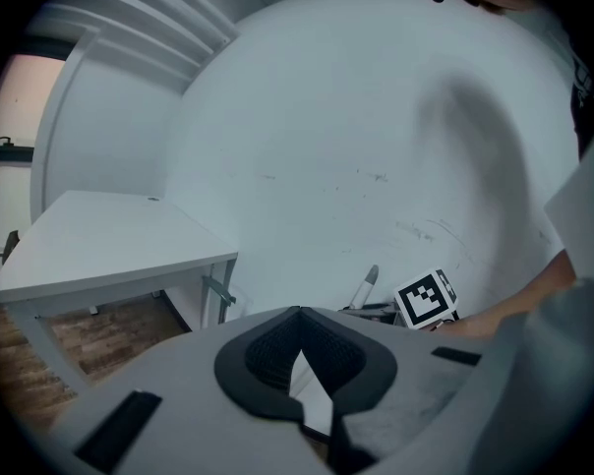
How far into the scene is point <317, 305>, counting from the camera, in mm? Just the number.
354

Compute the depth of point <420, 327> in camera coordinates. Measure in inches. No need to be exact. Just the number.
5

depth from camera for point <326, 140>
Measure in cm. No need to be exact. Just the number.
32

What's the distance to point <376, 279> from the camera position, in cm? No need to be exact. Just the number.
27

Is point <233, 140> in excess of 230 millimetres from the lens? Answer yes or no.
Yes

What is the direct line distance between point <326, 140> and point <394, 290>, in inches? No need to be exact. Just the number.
14

